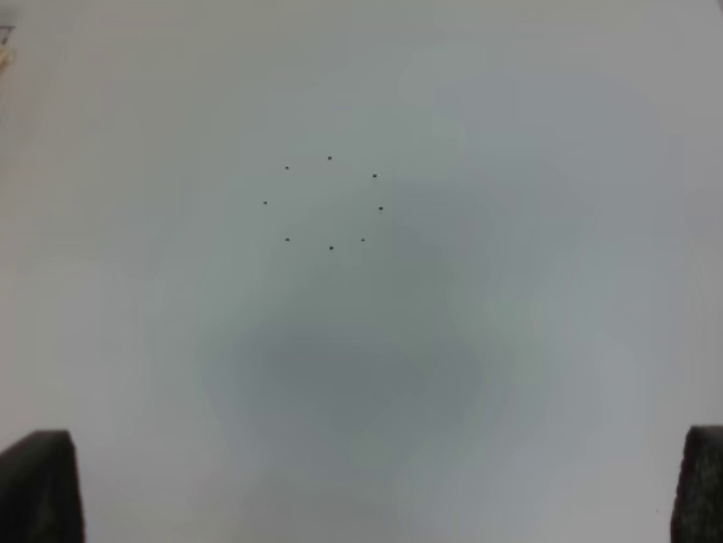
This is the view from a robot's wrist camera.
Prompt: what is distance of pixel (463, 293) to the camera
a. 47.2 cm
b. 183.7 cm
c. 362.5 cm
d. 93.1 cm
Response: a

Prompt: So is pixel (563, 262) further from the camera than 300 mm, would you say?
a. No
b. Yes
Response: b

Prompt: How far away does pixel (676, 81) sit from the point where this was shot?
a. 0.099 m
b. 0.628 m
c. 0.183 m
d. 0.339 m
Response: b

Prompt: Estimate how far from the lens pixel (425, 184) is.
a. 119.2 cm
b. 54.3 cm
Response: b

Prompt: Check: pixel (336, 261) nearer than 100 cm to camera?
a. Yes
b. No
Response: a

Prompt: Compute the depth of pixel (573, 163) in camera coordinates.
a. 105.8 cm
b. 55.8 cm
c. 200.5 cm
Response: b

